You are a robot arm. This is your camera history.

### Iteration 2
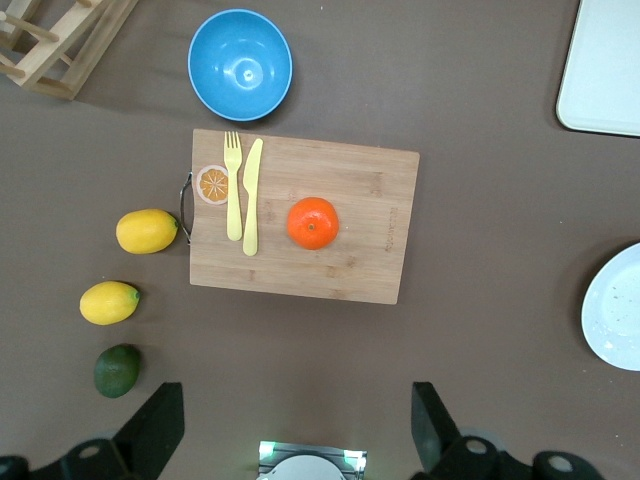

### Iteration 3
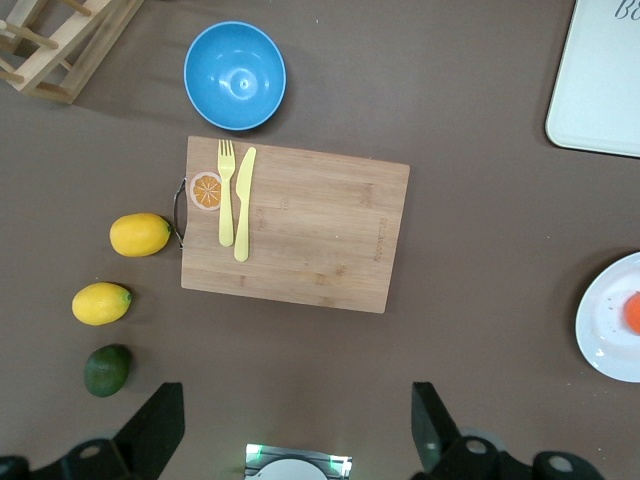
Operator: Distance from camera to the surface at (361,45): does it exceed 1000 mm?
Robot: nope
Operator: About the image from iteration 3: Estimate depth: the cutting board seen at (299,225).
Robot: 596 mm
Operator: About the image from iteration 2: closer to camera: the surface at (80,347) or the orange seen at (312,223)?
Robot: the orange seen at (312,223)
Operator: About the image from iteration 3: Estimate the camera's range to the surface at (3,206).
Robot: 602 mm
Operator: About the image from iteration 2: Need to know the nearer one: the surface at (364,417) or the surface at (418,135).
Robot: the surface at (418,135)
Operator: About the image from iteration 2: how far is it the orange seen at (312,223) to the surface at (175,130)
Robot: 248 mm
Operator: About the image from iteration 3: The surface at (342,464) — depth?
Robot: 708 mm
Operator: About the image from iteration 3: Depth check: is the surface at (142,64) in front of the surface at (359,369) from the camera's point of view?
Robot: yep
